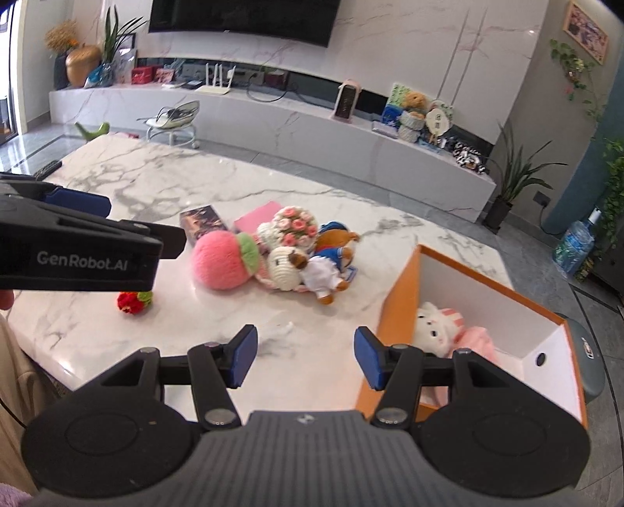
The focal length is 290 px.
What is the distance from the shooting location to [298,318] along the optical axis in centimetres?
37.8

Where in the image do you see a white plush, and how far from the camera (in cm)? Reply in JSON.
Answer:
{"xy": [433, 328], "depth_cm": 32.0}

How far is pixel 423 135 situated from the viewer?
4.946 feet

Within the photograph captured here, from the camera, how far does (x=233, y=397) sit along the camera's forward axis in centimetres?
28.2

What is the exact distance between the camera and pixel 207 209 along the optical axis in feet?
1.505

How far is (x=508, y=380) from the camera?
0.212ft

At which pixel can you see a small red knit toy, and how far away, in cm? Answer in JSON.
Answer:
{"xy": [131, 302], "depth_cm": 30.7}

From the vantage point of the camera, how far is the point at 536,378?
33.5 cm

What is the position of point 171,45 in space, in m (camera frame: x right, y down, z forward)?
(-0.927, -1.489, 1.420)

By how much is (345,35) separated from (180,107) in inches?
40.20

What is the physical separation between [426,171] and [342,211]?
3.903 feet

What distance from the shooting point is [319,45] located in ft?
4.236

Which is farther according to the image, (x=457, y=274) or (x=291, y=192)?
(x=291, y=192)

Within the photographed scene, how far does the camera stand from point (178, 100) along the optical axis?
146.2 cm

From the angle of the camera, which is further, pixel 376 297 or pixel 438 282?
pixel 376 297

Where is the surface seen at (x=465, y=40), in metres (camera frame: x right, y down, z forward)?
(0.927, -1.302, 1.142)

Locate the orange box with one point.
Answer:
[394,308]

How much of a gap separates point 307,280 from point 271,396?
0.150 meters

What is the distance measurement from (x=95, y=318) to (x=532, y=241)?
250.6 cm

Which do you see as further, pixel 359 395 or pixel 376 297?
pixel 376 297
